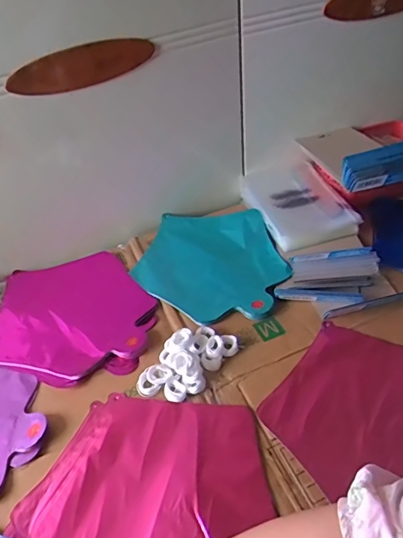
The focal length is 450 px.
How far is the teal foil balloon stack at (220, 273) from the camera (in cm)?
68.8
